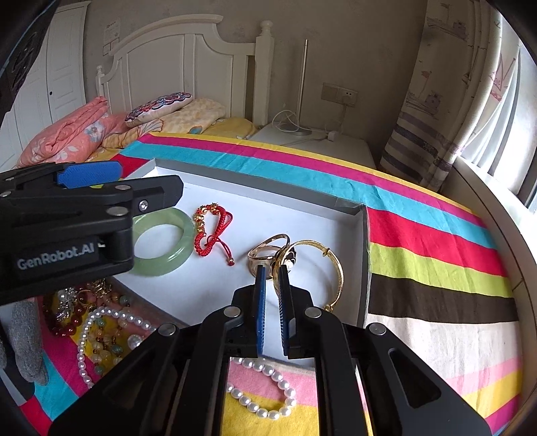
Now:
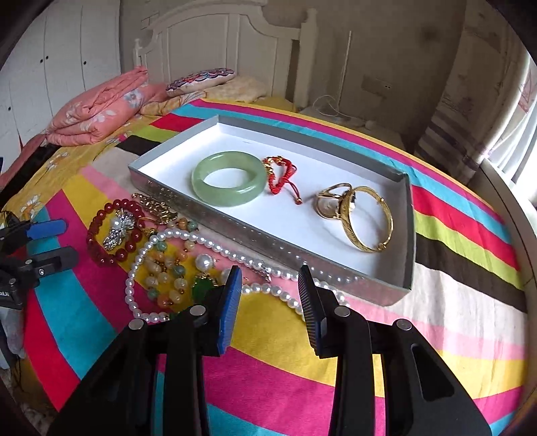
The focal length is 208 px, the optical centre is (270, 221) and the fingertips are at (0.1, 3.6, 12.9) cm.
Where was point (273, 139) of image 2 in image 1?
[210, 180]
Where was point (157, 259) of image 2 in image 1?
[97, 337]
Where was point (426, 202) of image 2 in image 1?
[392, 229]
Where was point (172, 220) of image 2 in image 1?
[107, 293]
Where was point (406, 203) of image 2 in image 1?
[363, 246]
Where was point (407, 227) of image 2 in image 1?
[361, 279]
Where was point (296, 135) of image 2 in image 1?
[234, 175]
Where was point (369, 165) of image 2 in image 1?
[319, 201]
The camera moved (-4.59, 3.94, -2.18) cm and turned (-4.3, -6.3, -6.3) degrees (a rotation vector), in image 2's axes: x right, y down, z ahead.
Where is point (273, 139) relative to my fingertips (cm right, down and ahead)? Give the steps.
In image 1: (210, 180)
Lens distortion: too large to triangulate
Depth by eye ~ 27.6 cm
Right of the camera ~ 0.5 cm
Down from the camera ~ -11.7 cm
Offset = (right, down, depth) - fingertips = (0.5, -11.7, 27.6) - (0.1, 3.6, 12.9) = (0.4, -15.3, 14.7) cm
Would closing now pinch that exact spot? no
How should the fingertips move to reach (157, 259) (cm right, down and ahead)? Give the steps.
In image 1: (97, 337)
Lens distortion: too large to triangulate
Depth by eye ~ 14.6 cm
Right of the camera ~ -9.0 cm
Down from the camera ~ 3.0 cm
Offset = (right, down, depth) - fingertips = (-9.0, 3.0, 14.6) - (0.1, 3.6, 12.9) = (-9.1, -0.6, 1.7) cm
Would closing now pinch that exact spot? no
